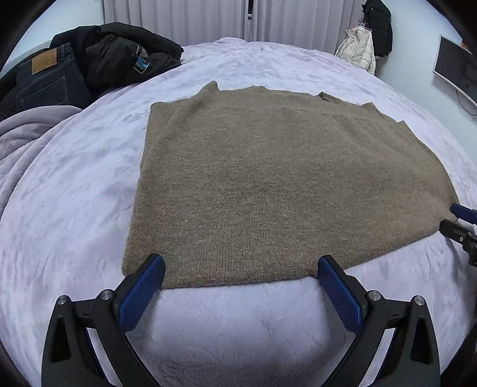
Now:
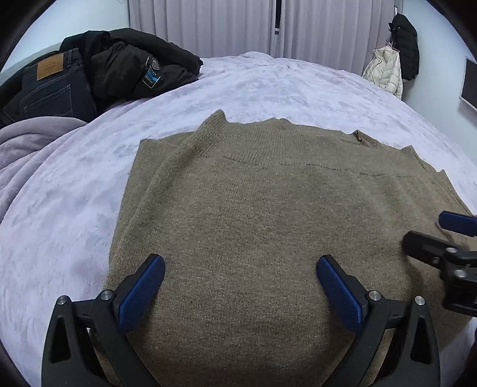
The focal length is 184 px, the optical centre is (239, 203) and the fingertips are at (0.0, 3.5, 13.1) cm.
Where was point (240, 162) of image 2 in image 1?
[233, 110]
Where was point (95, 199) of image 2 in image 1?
[116, 148]
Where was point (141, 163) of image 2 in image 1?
[156, 117]
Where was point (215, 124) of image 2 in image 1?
[211, 90]
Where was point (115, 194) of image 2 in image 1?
[135, 141]
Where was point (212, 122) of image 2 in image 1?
[209, 88]
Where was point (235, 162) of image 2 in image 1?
[230, 110]
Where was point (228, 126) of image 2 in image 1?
[220, 92]
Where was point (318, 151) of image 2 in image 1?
[289, 103]
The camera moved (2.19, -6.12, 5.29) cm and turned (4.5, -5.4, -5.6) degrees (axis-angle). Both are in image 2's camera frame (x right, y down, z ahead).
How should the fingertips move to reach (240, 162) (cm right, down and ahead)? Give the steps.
Match in image 1: (233, 110)
Lens distortion: too large to triangulate
Depth ≈ 16.0 cm
Right of the camera = (x - centre x) · depth / focal length = (240 - 239) · 16.0 / 184 = 0.1 cm
Down from the camera = (y - centre y) · depth / focal length = (162 - 203) · 16.0 / 184 = -3.6 cm
Offset = (right, down, depth) - fingertips = (0.1, -3.6, 16.0) - (0.0, 3.5, 13.1) = (0.1, -7.1, 2.9) cm
Between the fingers? no
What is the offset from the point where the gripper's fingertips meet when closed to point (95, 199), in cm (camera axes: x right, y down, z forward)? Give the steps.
Match in image 1: (116, 148)
Lens distortion: too large to triangulate
Depth ≈ 14.6 cm
Right of the camera ≈ -14.8 cm
Down from the camera ≈ -0.4 cm
Offset = (right, down, depth) - fingertips = (-14.8, -0.4, 14.6) - (0.0, 3.5, 13.1) = (-14.8, -3.9, 1.5) cm
Between the fingers? no
